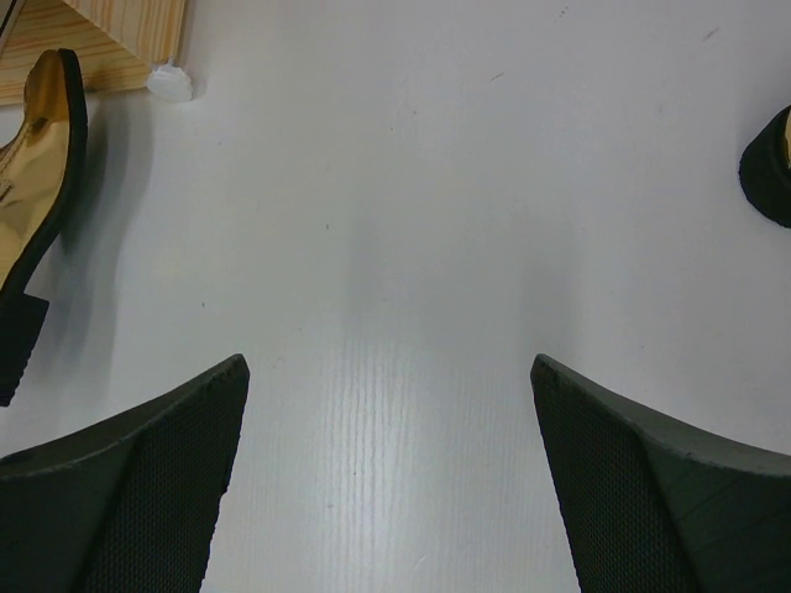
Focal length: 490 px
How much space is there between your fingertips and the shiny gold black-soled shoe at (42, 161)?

38.9 cm.

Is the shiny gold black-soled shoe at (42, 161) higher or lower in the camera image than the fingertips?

Higher.

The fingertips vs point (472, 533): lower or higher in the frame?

Higher.

